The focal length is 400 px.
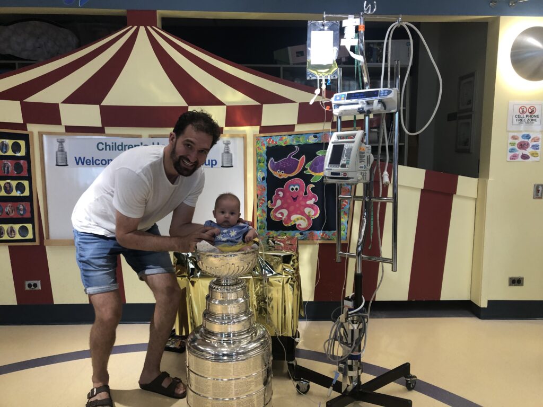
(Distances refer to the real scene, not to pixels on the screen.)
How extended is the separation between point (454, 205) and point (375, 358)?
135 centimetres

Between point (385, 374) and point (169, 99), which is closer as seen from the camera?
point (385, 374)

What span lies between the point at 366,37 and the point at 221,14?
7.65 ft

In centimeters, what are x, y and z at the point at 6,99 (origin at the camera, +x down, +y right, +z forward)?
(-74, -187, 283)

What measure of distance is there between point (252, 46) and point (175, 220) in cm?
294

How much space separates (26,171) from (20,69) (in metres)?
0.73

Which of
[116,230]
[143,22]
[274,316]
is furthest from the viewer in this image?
[143,22]

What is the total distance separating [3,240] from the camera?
2930mm

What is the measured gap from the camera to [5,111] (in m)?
2.83

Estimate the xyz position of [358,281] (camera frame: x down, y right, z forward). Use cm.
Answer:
(38, 42, 192)

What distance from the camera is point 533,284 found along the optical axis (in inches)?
121

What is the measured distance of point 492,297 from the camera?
308 cm

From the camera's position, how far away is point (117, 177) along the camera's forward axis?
185 cm

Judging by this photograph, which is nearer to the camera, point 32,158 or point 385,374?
point 385,374

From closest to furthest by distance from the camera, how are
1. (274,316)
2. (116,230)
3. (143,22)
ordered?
(116,230)
(274,316)
(143,22)

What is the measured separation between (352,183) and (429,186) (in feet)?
4.66

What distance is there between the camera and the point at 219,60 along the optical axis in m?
2.92

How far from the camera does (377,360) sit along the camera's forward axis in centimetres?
250

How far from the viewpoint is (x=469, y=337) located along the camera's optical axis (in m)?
2.78

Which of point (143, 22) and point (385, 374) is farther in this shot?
point (143, 22)

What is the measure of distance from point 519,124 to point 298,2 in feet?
6.00

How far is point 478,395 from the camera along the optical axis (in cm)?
213

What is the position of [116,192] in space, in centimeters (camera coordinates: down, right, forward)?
(-5, -71, 183)
